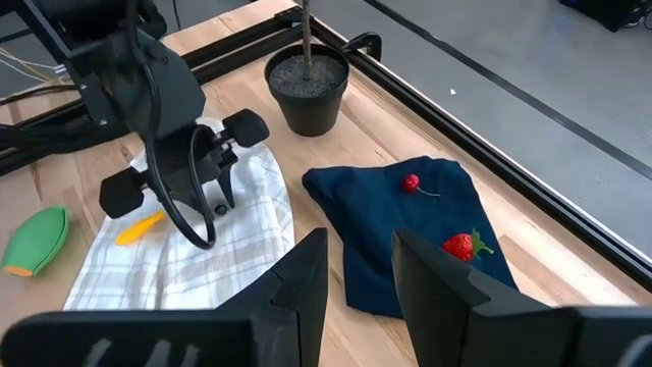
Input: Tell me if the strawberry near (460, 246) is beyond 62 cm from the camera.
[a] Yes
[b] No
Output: [b] No
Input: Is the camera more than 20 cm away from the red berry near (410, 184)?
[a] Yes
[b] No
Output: [a] Yes
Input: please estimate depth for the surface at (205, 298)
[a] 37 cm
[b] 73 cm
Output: [a] 37 cm
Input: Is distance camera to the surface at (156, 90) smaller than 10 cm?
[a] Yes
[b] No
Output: [b] No
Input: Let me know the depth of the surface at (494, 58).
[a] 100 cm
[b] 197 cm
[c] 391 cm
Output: [b] 197 cm
